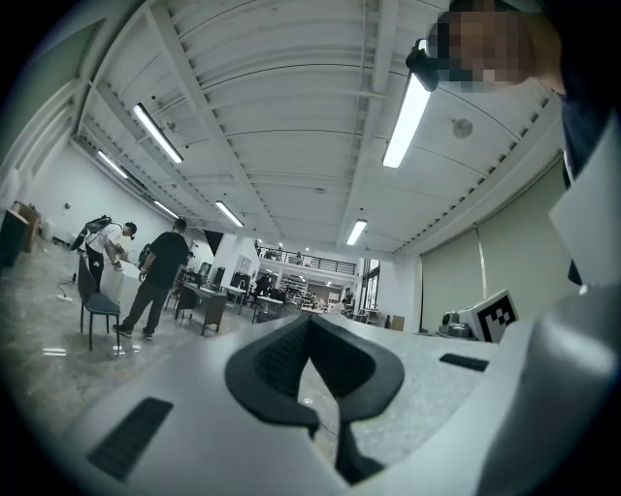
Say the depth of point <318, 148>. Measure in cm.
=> 169.0cm
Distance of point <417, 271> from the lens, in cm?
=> 318.6cm
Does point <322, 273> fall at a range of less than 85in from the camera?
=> no
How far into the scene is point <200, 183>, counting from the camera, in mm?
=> 2807mm
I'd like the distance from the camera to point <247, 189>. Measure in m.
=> 2.571m
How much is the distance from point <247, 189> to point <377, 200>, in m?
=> 2.386m
